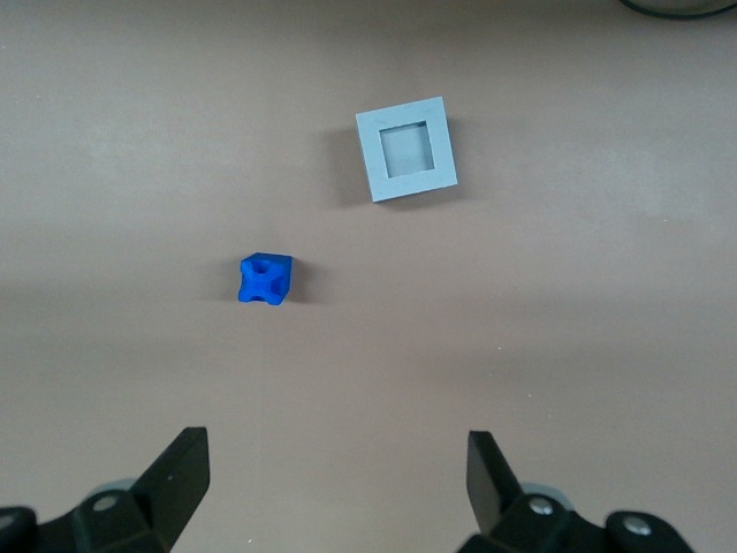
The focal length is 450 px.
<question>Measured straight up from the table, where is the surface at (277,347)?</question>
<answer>0.0 centimeters</answer>
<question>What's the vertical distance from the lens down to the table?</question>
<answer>54.8 centimeters</answer>
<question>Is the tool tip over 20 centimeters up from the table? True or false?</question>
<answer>True</answer>
